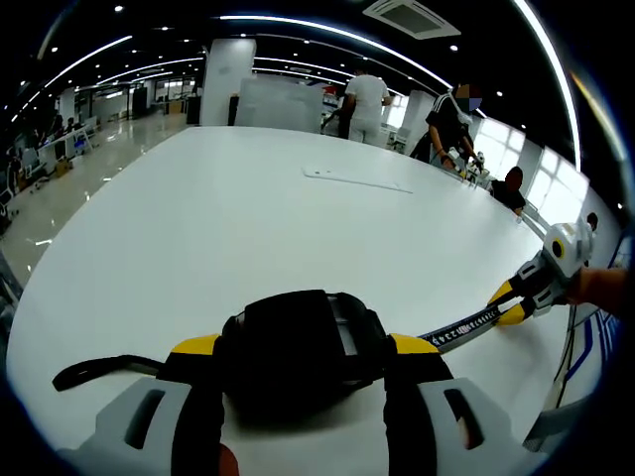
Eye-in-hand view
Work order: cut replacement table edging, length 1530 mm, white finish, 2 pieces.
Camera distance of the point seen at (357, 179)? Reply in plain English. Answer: The point seen at (357, 179) sits 0.50 metres from the camera.
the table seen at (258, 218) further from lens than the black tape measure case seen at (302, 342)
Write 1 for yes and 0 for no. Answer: 1
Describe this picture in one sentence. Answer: Over a large white table in an office-like room, a gripper with yellow-tipped fingers holds a black tape measure while another gripper on the right holds the end of its tape.
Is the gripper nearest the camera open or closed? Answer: Partly open, gripping an object
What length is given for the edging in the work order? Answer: 1530 mm
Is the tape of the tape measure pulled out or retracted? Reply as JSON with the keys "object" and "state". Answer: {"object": "tape", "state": "pulled out"}
